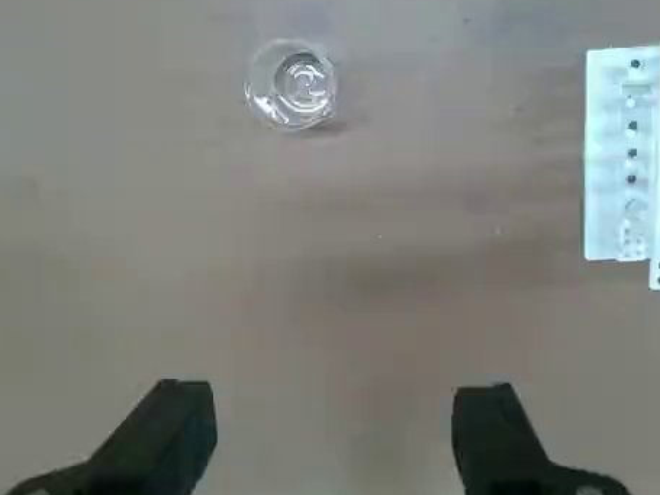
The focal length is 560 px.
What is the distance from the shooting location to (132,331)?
67.4 centimetres

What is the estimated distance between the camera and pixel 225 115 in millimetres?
589

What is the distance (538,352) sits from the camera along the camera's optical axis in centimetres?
62.8

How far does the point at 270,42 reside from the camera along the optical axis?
1.848 ft

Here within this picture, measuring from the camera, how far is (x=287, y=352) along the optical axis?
66.1cm

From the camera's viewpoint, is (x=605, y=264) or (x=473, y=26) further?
(x=605, y=264)

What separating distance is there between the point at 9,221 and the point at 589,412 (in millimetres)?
697

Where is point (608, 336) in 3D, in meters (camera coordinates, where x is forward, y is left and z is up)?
(0.613, -0.314, -0.100)

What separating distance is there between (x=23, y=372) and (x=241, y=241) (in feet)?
1.048

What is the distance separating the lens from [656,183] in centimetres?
46.9

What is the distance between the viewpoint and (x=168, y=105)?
0.592 m

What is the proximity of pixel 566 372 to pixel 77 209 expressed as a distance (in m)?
0.579

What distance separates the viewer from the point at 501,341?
629 millimetres

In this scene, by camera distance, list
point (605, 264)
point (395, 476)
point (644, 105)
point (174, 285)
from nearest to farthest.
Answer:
point (644, 105), point (605, 264), point (174, 285), point (395, 476)

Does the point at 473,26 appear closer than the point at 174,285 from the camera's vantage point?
Yes

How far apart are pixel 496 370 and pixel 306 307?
0.230 metres

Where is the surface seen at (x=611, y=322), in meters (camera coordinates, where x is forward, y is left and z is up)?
(0.608, -0.315, -0.085)

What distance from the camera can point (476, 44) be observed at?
0.540m

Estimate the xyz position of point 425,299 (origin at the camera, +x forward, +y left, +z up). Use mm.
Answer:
(624, -107, -58)

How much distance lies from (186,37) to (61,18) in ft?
0.425

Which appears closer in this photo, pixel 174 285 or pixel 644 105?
pixel 644 105

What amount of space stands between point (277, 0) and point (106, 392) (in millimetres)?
494

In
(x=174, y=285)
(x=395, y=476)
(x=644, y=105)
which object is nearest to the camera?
(x=644, y=105)
